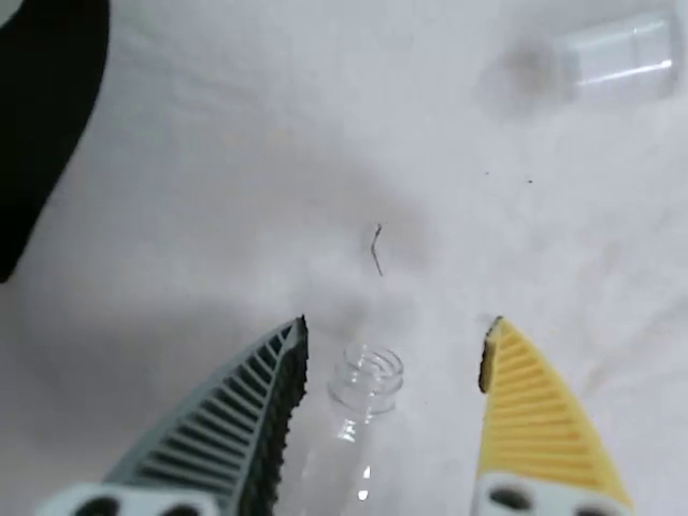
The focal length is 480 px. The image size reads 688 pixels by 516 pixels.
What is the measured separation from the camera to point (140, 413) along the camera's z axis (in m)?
0.15

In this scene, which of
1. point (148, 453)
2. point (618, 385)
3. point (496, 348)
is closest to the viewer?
point (148, 453)

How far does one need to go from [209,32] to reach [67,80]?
3.9 cm

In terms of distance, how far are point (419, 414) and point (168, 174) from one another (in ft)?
0.33

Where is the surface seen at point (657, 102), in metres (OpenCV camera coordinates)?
(0.078, -0.039, 0.122)

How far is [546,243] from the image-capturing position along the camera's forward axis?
133mm

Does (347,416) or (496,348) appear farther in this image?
(347,416)

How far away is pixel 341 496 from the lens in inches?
6.28

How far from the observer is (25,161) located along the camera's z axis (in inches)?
5.12

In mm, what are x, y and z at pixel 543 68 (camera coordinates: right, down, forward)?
(49, -47, 121)

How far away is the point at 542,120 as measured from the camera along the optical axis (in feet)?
0.41

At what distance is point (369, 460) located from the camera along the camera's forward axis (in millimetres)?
155

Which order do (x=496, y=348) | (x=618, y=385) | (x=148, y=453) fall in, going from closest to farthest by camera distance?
(x=148, y=453)
(x=496, y=348)
(x=618, y=385)

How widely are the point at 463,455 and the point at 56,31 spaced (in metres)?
0.16

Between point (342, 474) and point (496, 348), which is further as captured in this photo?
point (342, 474)

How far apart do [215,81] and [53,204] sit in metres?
0.06

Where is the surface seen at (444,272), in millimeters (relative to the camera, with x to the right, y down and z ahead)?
(28, 4, 136)

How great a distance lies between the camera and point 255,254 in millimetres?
137

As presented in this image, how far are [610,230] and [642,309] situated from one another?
26mm

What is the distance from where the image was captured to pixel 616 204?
0.424 ft

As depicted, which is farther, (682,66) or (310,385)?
(310,385)

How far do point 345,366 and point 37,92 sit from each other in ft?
0.36

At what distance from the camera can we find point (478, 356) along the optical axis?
0.470 ft
